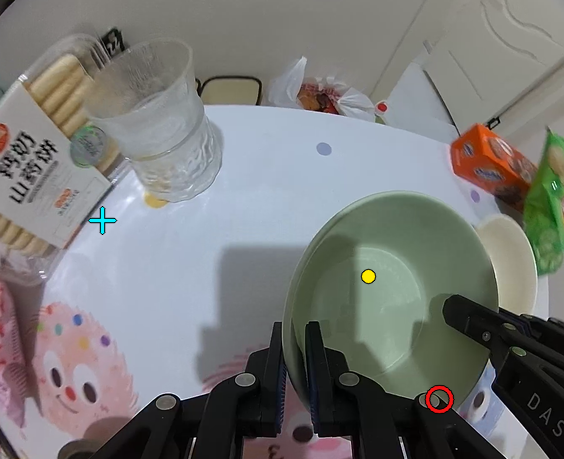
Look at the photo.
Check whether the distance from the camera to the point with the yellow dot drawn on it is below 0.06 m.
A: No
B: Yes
A
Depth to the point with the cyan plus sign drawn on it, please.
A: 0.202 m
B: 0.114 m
A
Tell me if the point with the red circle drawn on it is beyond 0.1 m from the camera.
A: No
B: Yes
A
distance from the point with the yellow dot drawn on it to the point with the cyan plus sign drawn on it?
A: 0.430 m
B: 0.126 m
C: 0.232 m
C
